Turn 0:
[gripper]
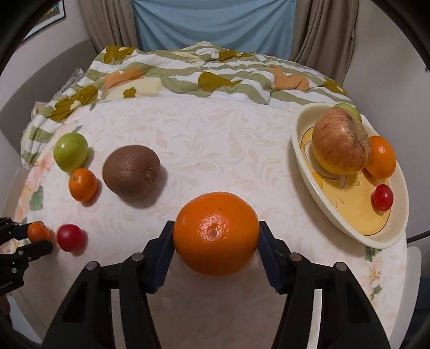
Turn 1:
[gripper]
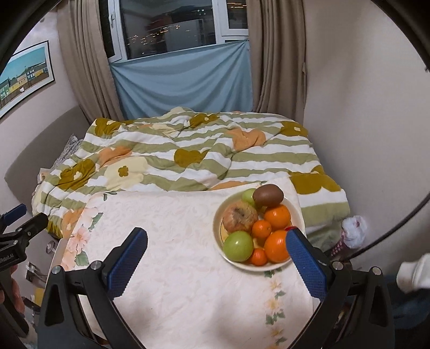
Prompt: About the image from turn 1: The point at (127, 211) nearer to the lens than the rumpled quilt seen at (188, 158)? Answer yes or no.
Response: yes

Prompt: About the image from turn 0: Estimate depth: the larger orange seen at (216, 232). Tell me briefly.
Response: I'd say 9.3 cm.

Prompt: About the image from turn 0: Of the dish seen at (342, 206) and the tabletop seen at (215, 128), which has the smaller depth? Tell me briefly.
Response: The dish is nearer.

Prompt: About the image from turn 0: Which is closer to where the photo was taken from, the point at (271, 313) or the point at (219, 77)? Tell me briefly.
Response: The point at (271, 313) is nearer the lens.

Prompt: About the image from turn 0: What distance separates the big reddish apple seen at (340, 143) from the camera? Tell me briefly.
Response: Roughly 10.9 cm from the viewpoint.

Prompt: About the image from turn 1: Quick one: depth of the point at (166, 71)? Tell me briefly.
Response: Depth: 119.2 cm.

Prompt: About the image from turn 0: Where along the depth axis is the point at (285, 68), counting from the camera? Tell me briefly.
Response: It's about 71.6 cm away.

